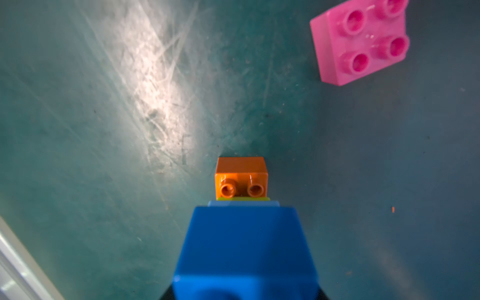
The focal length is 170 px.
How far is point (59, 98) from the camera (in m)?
0.098
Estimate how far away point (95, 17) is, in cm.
8.5
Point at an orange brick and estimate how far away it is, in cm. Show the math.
Location: (241, 176)
Edge pixels: (214, 178), (267, 178)
Size in pixels = 267 - 214 = 53 px
True size ≈ 3.1 cm
Distance from the camera = focal length * true size / size in pixels = 170 * 3.1 / 53 = 9.9 cm
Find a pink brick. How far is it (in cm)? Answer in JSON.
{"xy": [360, 41], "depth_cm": 7.8}
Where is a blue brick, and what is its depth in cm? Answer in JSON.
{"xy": [244, 249], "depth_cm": 6.2}
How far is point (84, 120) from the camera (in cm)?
10.3
